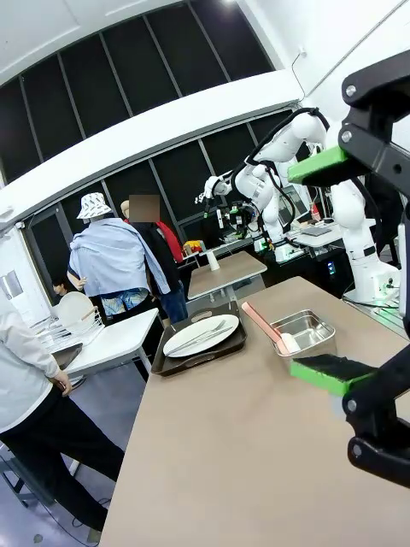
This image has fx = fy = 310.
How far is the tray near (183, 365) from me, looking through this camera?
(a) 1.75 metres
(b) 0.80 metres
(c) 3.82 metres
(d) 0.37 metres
b
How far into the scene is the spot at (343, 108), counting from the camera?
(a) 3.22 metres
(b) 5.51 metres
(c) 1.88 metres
a
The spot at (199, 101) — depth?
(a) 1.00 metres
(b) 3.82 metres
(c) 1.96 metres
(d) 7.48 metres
b
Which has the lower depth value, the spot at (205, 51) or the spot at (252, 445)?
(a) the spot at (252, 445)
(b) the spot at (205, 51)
a
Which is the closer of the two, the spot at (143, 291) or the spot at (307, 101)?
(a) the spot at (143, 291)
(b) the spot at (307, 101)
a
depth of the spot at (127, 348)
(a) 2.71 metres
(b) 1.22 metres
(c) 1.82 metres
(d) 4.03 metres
b
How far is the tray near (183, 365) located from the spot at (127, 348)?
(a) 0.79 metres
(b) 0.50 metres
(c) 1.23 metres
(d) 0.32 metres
b
